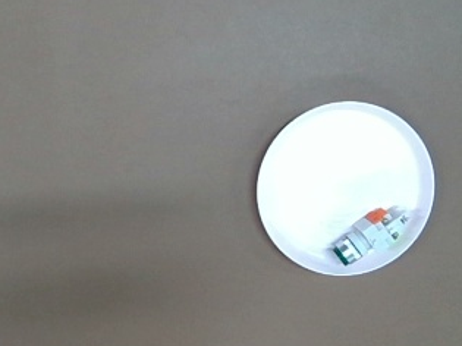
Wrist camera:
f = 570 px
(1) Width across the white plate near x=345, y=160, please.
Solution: To fit around the white plate near x=345, y=160, the fingers should spread 0.184 m.
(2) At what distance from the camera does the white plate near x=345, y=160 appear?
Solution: The camera is separated from the white plate near x=345, y=160 by 0.599 m.
